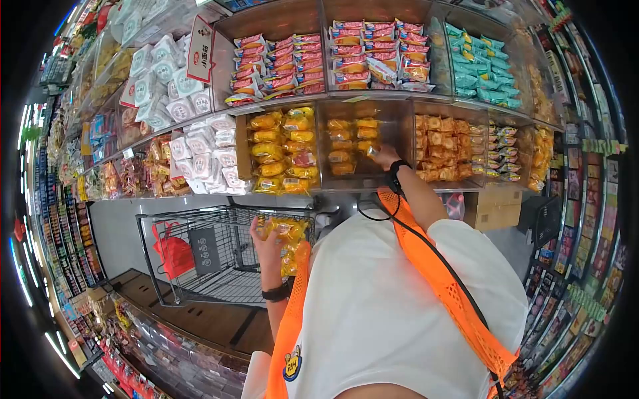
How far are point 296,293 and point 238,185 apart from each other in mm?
428

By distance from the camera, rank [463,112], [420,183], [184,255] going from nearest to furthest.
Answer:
[420,183] → [463,112] → [184,255]

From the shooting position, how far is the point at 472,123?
0.637 meters

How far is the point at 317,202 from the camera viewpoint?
1345mm

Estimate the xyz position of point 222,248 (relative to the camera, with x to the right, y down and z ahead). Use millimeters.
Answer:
(-563, 281, 1035)

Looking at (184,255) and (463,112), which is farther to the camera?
(184,255)

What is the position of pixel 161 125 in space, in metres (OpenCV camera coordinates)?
(-0.504, -0.232, 0.465)

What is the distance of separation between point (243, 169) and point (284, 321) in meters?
0.464

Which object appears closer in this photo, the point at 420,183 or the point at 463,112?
the point at 420,183

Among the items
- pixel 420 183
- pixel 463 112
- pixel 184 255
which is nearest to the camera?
pixel 420 183

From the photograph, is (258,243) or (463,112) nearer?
(258,243)

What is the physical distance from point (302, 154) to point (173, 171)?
0.494m

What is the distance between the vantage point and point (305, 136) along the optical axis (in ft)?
2.024

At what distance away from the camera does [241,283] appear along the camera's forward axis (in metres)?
0.969

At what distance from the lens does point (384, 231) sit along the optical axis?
449 millimetres

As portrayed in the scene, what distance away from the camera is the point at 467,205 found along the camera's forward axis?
85.3cm

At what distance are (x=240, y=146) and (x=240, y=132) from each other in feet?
0.147

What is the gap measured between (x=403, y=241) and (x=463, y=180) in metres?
0.553

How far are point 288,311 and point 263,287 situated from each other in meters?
0.131

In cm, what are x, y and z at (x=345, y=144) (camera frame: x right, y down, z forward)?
(8.8, -20.6, 75.9)

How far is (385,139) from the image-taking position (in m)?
0.924

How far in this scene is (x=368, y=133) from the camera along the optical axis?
0.737 metres

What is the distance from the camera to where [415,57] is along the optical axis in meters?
0.428
